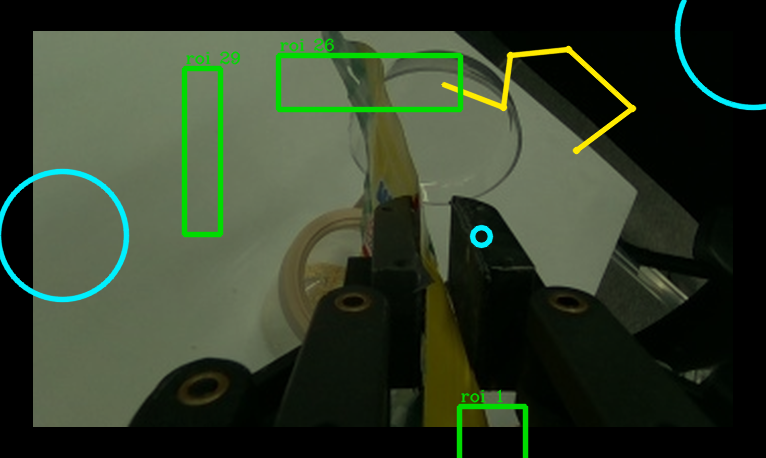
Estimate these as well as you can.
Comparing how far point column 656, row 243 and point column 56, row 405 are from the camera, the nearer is point column 56, row 405.
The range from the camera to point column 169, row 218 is 11.5 inches.
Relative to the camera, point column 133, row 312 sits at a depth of 10.4 inches.
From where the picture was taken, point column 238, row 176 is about 12.6 inches away.
